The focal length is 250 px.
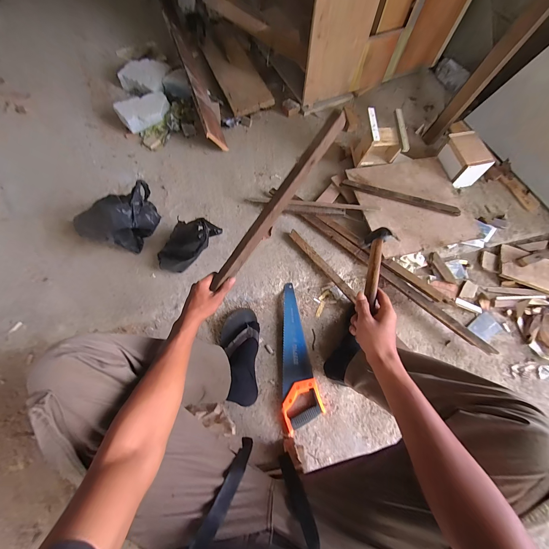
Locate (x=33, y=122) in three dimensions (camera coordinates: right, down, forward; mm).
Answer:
(-1056, -667, 1116)

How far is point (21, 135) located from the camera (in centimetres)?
109.1

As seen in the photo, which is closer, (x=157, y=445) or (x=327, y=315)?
(x=157, y=445)

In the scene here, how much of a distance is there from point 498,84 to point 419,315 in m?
1.019

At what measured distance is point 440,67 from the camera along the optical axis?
1.220 meters

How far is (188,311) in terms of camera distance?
0.526 meters

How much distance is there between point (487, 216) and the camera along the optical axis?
0.947 metres

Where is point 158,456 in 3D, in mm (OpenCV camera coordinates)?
(-155, 244, 340)

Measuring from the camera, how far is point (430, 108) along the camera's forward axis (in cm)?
117.9

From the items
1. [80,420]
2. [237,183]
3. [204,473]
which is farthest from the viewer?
[237,183]

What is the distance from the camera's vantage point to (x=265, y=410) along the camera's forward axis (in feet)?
2.475

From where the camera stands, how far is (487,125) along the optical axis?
108.0 centimetres

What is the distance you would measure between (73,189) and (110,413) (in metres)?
0.952

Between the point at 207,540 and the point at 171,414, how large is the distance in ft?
0.550

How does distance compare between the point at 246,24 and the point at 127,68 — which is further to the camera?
the point at 246,24

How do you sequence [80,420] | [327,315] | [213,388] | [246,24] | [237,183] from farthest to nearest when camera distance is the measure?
[246,24] > [237,183] > [327,315] > [213,388] > [80,420]

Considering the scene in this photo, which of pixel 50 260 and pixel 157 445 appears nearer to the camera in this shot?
pixel 157 445

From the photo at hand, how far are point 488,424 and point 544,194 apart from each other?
3.600 feet

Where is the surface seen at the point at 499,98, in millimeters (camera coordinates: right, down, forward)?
(919, -721, 1038)

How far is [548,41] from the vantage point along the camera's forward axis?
913 millimetres

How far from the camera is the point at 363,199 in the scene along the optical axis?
0.922m

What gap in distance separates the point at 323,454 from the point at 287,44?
174.6 cm

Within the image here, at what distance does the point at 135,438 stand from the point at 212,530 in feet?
0.569
